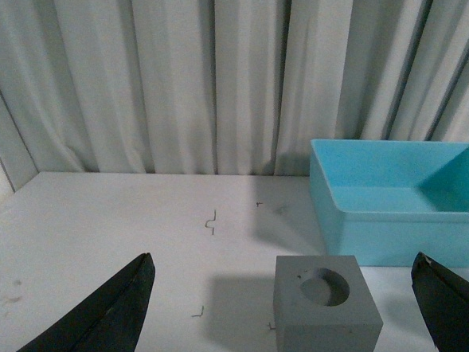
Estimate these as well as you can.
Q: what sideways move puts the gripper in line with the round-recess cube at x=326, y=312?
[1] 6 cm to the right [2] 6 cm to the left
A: 1
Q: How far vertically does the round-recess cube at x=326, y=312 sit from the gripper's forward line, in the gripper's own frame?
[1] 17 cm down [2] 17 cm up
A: 1
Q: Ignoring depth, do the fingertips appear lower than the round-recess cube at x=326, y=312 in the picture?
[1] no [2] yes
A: 1
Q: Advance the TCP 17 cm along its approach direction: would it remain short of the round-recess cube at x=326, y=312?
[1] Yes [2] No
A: 2
